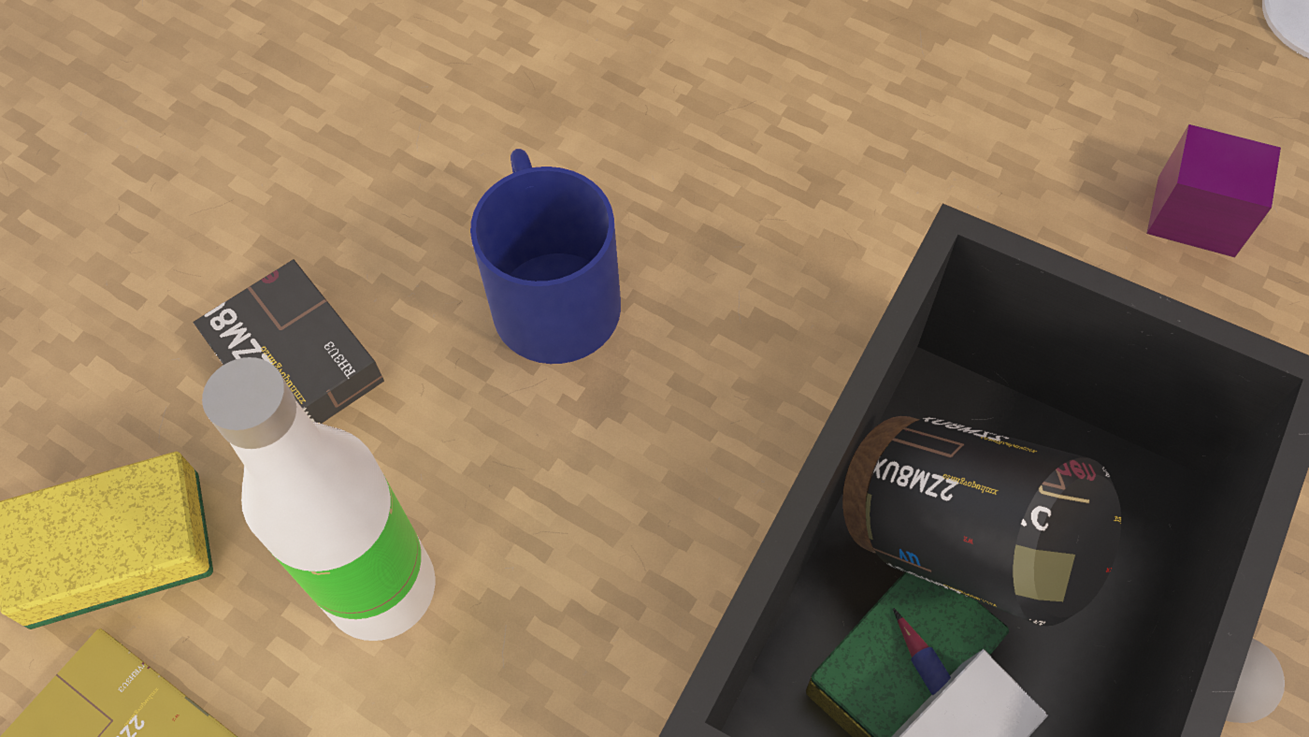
Q: Is the camera closer to the mug at x=548, y=245 than to the sponge at x=881, y=657?
A: no
Q: Is the camera closer to the box at x=294, y=340 than to the point at x=915, y=301?
A: no
Q: How far is the point at x=915, y=301 away from the box at x=294, y=340? Measure in centimeters.
A: ~34.8 centimetres
Q: distance the mug at x=548, y=245 and the sponge at x=881, y=657
Measure in centimeters.
A: ~31.2 centimetres
Q: What's the camera depth reading for the point at x=1192, y=397? Measure in centimeters.
A: ~62.2 centimetres
Q: How far apart are the point at x=196, y=541 and the point at x=372, y=624 in real space, point to point? Measure in centimeters.
A: ~11.0 centimetres
Q: Is the point at x=372, y=624 less than 50 centimetres out from the lens?
A: no
Q: Tell me how far into the scene the point at x=814, y=431 sits, measured from the camera. Measure in centimeters.
A: ~69.2 centimetres
